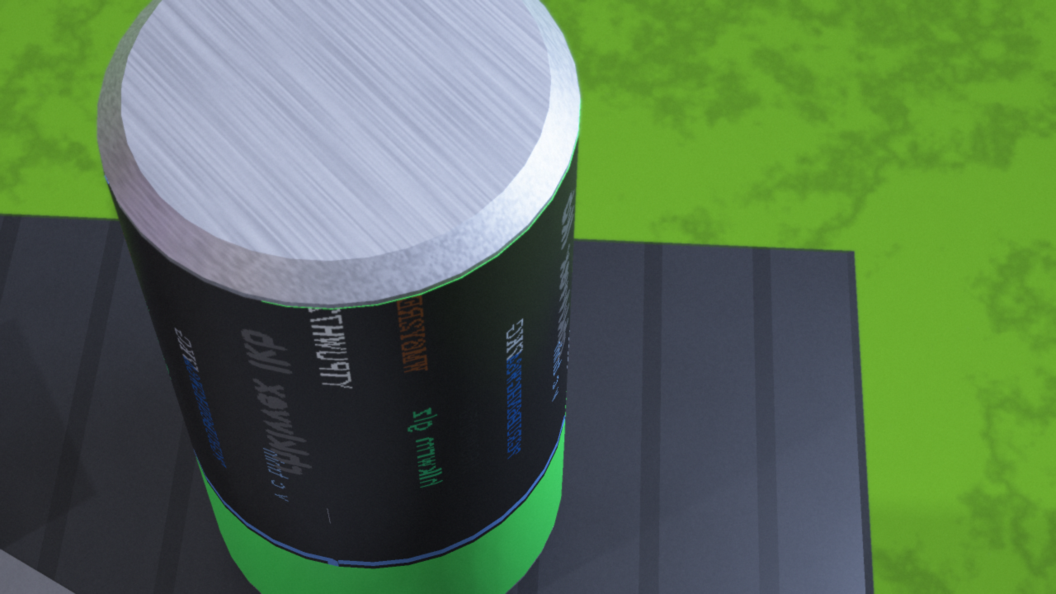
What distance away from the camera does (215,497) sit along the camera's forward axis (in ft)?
1.013

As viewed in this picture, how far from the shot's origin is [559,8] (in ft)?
4.093

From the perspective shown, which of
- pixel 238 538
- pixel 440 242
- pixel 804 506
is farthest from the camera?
pixel 804 506

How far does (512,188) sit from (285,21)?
42mm

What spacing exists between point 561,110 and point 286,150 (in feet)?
0.122

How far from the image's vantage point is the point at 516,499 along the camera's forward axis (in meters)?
0.301

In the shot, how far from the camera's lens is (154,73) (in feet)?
0.802

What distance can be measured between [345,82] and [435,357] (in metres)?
0.039

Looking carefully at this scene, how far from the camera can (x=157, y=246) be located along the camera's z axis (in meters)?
0.234

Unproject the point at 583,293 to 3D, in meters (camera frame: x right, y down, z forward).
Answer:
(0.011, -0.001, 0.371)

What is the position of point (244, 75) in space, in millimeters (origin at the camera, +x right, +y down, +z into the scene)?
(-38, -30, 244)

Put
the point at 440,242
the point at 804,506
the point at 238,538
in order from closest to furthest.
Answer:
1. the point at 440,242
2. the point at 238,538
3. the point at 804,506

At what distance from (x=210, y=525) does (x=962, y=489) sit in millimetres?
779

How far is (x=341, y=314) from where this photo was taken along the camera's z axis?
23.2cm

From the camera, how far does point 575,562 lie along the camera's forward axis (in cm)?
33.9

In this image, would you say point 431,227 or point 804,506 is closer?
point 431,227

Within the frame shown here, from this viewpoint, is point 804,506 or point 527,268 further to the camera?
point 804,506

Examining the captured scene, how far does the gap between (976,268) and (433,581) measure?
2.892 feet

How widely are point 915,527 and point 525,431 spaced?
795mm

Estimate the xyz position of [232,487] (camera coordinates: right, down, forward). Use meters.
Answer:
(-0.048, 0.031, 0.291)

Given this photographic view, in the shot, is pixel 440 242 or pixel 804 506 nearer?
pixel 440 242

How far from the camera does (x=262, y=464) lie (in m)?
0.274

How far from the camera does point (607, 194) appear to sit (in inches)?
45.81
